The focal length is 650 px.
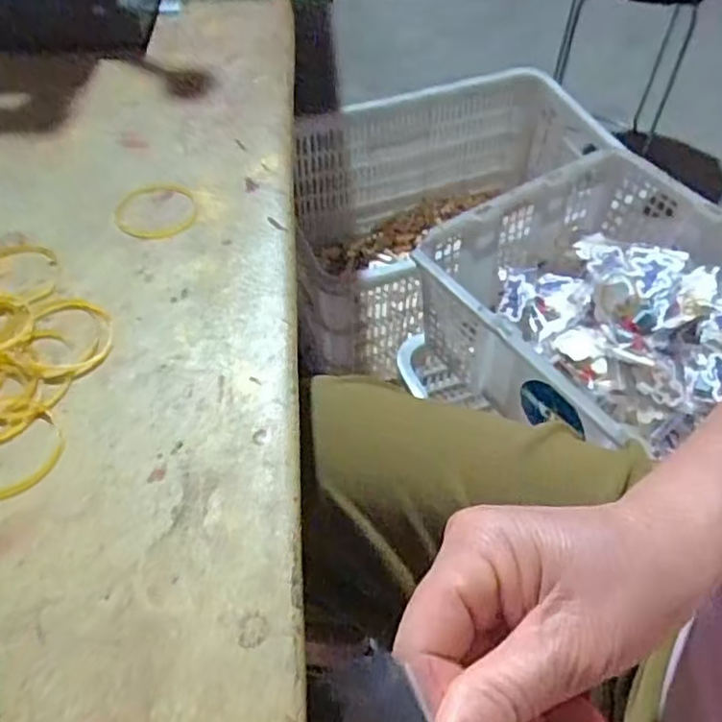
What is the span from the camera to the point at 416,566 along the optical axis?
1.231 ft

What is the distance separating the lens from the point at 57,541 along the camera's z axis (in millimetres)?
265

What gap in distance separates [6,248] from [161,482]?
17.8 cm

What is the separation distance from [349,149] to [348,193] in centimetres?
11.6

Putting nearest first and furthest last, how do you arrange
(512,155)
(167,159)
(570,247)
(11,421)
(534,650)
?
(534,650)
(11,421)
(167,159)
(570,247)
(512,155)

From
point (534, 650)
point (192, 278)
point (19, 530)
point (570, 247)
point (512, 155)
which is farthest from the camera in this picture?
point (512, 155)

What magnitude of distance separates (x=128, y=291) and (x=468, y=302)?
1.361 feet

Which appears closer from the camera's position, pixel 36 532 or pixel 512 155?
pixel 36 532

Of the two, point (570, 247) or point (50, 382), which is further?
point (570, 247)

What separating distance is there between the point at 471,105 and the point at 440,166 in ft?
0.567

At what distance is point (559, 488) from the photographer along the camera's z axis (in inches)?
15.22

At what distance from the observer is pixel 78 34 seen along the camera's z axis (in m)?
0.441

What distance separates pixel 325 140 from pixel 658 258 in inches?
22.63

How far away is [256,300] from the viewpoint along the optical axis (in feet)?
1.127

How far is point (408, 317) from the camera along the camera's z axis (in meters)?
1.095

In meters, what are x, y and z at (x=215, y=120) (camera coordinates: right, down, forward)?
(-0.096, -0.158, 0.427)

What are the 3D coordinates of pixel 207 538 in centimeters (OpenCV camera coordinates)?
(-6.3, 7.3, 26.8)

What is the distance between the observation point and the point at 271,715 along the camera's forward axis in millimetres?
228

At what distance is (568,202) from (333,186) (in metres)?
0.495

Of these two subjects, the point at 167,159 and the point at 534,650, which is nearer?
the point at 534,650

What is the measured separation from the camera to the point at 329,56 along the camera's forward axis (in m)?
1.553

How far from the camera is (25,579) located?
25.4 centimetres

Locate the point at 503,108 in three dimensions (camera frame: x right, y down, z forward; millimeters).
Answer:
(258, -455, 1175)
